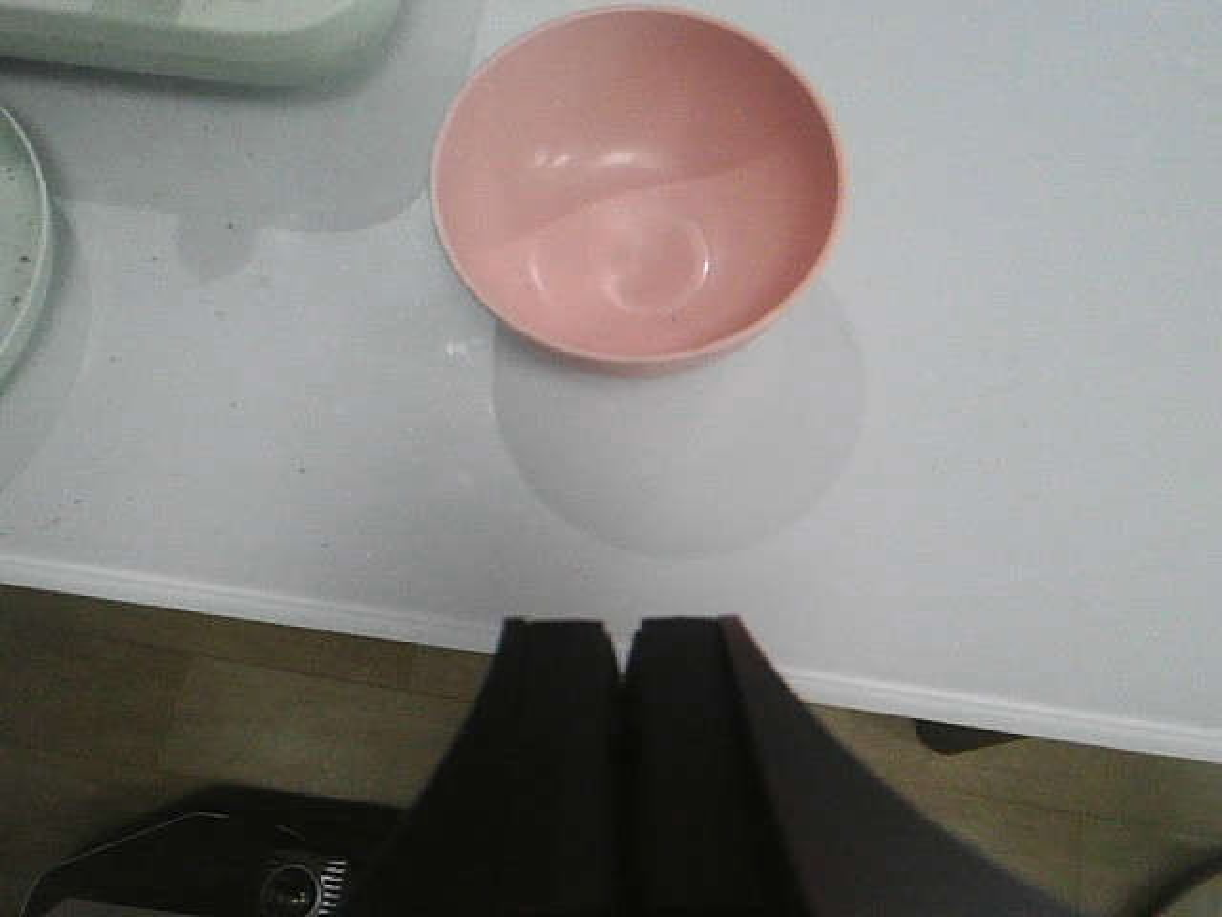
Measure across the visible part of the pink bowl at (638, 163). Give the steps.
Real size: about 13.0 cm
Opposite edges: (502, 318), (771, 49)
Size in the image = sqrt((771 - 502)^2 + (318 - 49)^2) = 380 px
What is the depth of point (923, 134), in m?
0.38
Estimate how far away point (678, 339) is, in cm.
34.1
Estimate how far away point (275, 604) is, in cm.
31.8
